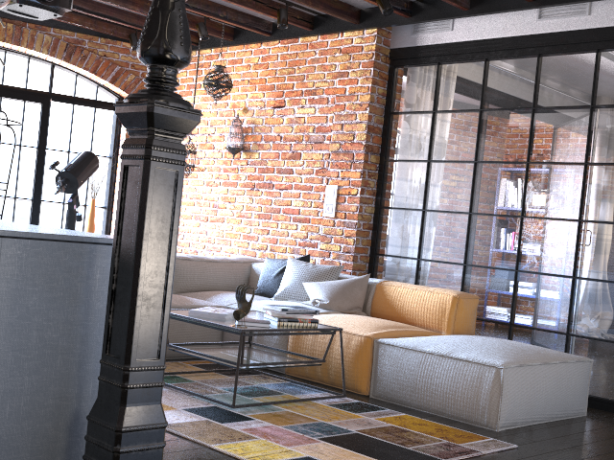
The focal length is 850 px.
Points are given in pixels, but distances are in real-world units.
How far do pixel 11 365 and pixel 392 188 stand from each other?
174 inches

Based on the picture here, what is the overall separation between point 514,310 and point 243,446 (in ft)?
9.42

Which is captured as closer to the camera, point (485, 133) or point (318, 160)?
point (485, 133)

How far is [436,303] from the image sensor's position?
18.4ft

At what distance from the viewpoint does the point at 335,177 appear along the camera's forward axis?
6.85 m

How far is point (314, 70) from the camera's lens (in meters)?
7.11

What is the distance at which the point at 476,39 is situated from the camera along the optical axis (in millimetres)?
6205

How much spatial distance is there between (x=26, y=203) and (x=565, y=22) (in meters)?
41.7

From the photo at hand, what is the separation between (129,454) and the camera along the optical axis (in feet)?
8.36

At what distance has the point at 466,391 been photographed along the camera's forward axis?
14.8ft

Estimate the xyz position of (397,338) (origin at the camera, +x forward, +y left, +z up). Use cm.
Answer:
(502, -54, -64)

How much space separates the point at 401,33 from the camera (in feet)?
22.0

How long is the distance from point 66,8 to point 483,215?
3158mm

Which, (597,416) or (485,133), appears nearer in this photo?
(597,416)

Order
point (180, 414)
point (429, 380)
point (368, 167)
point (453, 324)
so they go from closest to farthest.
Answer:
1. point (180, 414)
2. point (429, 380)
3. point (453, 324)
4. point (368, 167)

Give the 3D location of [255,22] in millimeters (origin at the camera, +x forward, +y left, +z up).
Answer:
(7318, 438, 1776)

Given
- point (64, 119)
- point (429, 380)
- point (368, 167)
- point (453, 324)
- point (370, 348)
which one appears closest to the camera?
point (429, 380)

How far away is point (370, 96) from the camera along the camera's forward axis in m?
6.66

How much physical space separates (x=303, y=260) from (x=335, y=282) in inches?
20.8

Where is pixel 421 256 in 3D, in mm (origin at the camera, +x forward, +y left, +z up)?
(6438, -870, -201)

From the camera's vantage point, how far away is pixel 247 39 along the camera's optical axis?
7670 millimetres

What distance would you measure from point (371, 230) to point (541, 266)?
1.53 meters

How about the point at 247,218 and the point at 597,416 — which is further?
the point at 247,218
